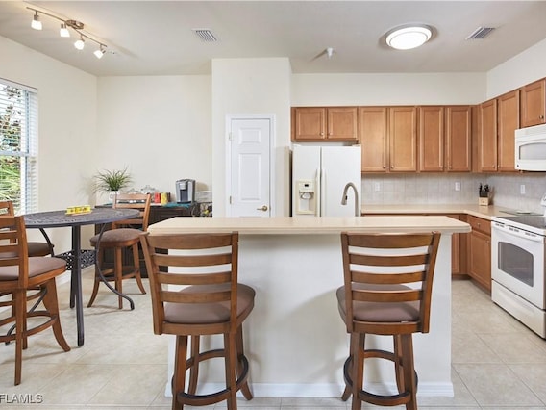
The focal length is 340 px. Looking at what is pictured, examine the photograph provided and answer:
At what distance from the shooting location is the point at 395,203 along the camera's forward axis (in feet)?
15.5

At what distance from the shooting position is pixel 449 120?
171 inches

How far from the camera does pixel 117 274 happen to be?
11.3ft

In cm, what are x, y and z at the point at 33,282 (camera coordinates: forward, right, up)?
(228, -156, -50)

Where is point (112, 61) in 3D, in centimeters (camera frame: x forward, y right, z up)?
(416, -192, 172)

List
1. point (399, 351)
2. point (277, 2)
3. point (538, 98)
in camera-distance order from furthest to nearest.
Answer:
point (538, 98) → point (277, 2) → point (399, 351)

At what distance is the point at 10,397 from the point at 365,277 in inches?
86.7

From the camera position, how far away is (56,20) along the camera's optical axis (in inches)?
123

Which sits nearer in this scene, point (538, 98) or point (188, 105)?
point (538, 98)

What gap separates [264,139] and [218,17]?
1460 mm

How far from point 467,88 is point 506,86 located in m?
0.50

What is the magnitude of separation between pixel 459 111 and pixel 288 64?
90.4 inches

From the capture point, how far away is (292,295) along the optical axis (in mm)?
1996

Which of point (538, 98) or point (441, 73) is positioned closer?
point (538, 98)

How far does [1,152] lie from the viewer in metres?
3.53

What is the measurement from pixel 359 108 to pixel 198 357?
146 inches

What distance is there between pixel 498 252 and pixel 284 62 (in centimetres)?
308

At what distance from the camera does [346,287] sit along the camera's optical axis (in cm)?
150

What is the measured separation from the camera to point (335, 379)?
1991 millimetres

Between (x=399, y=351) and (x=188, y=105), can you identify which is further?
(x=188, y=105)

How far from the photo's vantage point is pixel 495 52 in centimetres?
371

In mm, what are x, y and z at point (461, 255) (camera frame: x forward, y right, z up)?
(4066, 2289, -612)

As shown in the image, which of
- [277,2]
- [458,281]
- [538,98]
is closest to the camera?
[277,2]
